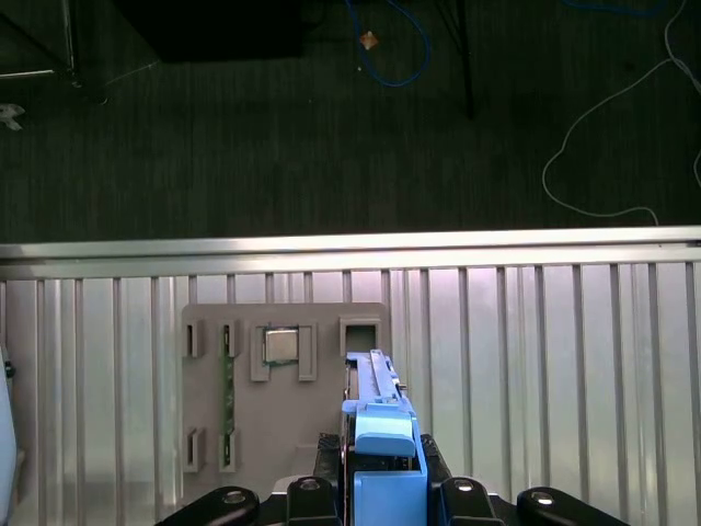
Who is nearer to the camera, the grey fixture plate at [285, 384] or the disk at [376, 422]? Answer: the disk
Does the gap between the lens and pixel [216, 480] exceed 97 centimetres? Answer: no
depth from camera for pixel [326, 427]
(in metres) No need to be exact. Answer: 0.43 metres
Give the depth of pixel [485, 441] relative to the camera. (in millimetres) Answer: 443 millimetres
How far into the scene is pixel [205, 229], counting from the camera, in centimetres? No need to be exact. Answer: 126 centimetres
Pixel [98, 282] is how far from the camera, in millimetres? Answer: 443 millimetres
